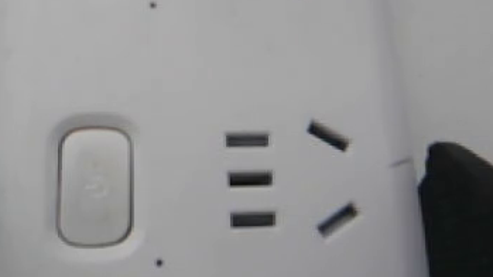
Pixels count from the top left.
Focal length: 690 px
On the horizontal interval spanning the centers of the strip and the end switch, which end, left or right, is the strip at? right
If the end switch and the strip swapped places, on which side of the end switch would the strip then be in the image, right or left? left
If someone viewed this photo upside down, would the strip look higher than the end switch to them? no
